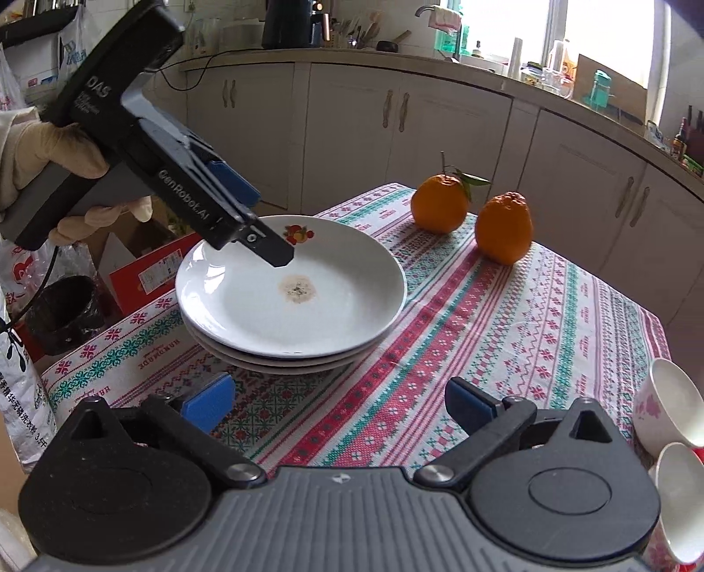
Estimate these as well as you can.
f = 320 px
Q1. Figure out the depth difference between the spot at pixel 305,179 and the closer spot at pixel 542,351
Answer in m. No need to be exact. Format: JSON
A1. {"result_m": 1.04}

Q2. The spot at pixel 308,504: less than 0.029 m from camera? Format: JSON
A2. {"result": false}

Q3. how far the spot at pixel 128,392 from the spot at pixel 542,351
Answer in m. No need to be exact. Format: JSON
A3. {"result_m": 0.37}

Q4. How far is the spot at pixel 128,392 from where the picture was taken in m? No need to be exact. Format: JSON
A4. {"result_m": 0.20}

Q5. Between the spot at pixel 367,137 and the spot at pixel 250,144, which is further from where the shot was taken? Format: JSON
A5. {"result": "spot at pixel 250,144"}

